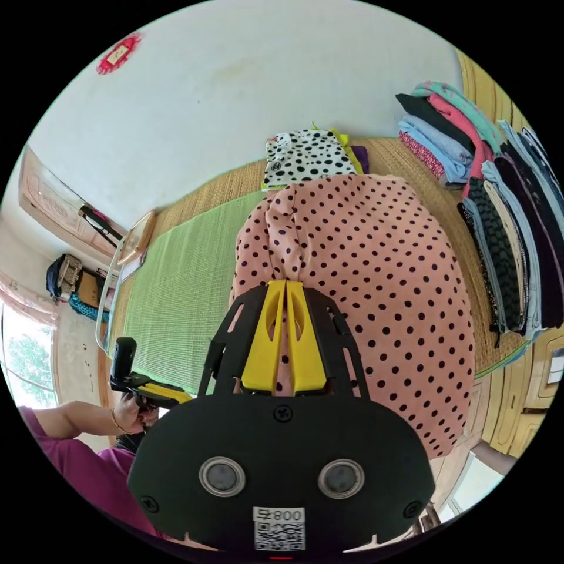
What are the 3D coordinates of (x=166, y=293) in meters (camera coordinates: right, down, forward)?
(-0.486, 0.028, 0.577)

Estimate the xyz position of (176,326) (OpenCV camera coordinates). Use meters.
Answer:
(-0.380, 0.141, 0.496)

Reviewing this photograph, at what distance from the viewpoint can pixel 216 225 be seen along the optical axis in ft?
1.957

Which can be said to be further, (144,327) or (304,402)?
(144,327)

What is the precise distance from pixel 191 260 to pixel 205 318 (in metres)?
0.264

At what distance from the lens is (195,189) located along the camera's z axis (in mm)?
797

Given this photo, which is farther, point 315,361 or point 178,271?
point 178,271

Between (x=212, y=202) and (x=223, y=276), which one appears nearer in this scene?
(x=223, y=276)

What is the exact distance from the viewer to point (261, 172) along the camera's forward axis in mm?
621

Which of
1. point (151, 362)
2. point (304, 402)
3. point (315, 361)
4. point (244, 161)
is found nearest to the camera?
point (304, 402)

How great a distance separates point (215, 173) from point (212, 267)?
58.7 cm

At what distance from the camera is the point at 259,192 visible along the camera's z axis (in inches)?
22.68

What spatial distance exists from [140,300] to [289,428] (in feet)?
3.128

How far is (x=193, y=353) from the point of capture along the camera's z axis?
1.434ft

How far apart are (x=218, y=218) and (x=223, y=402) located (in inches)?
27.36

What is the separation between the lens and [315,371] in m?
0.064

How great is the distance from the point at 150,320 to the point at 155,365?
0.194 m

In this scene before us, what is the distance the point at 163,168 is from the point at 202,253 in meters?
0.628

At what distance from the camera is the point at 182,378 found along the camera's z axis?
424 millimetres

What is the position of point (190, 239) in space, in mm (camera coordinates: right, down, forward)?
(-408, -205, 631)

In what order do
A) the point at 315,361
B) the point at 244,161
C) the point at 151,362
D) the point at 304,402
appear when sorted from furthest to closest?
1. the point at 244,161
2. the point at 151,362
3. the point at 315,361
4. the point at 304,402

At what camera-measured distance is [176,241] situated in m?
0.671

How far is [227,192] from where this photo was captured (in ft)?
2.154
